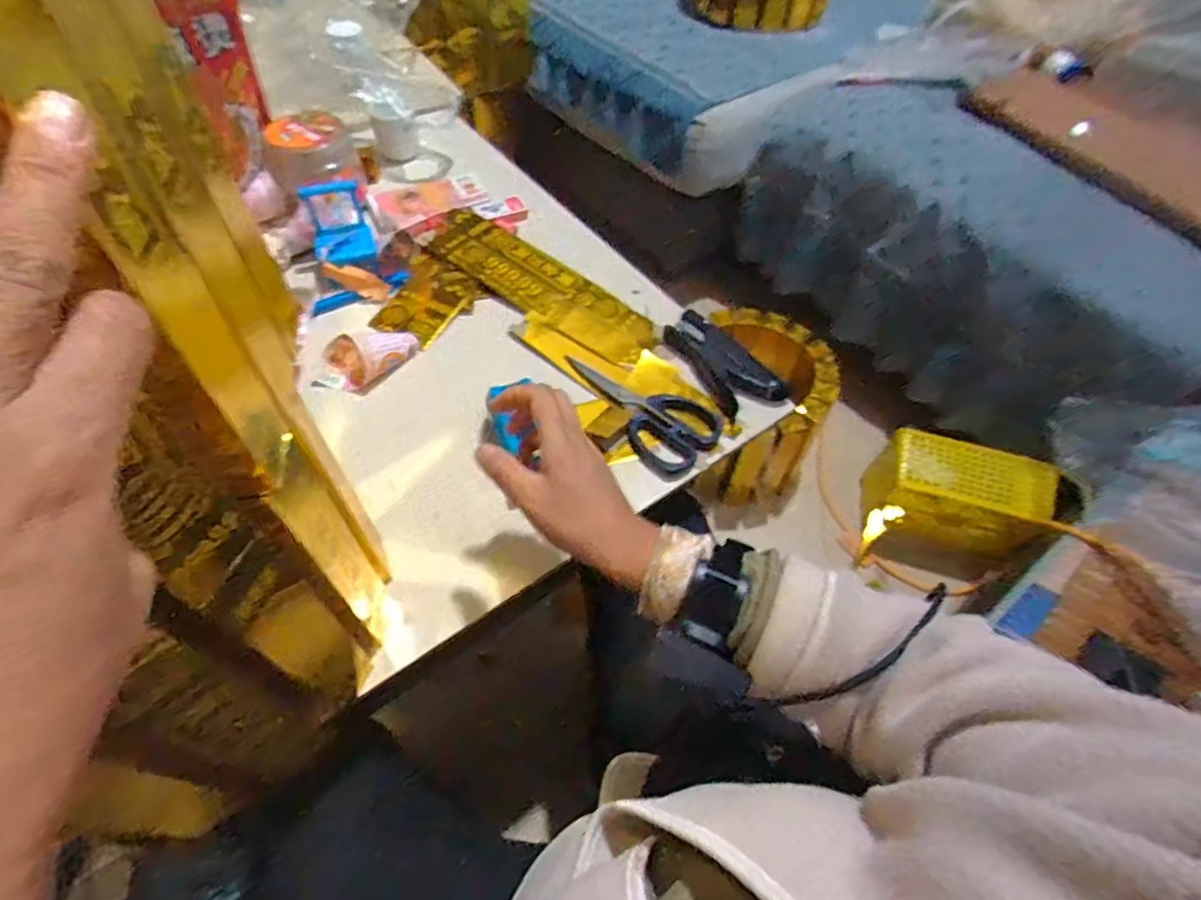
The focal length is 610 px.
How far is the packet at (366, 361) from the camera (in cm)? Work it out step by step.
Opposite edges: (325, 347), (415, 356)
Real size ≈ 9.9 cm
Apparent size = √((415 - 325)² + (356 - 347)²) = 90 px
Distance from the camera = focal length × real size / apparent size = 610 × 9.9 / 90 = 67.1 cm
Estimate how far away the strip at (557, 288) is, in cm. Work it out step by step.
Opposite edges: (442, 223), (651, 348)
Real size ≈ 30.2 cm
Apparent size = √((651 - 442)² + (348 - 223)²) = 244 px
Distance from the camera = focal length × real size / apparent size = 610 × 30.2 / 244 = 75.5 cm
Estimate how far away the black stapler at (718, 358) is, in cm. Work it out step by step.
Opposite edges: (684, 311), (777, 404)
Real size ≈ 14.9 cm
Apparent size = √((777 - 684)² + (404 - 311)²) = 132 px
Distance from the camera = focal length × real size / apparent size = 610 × 14.9 / 132 = 68.9 cm
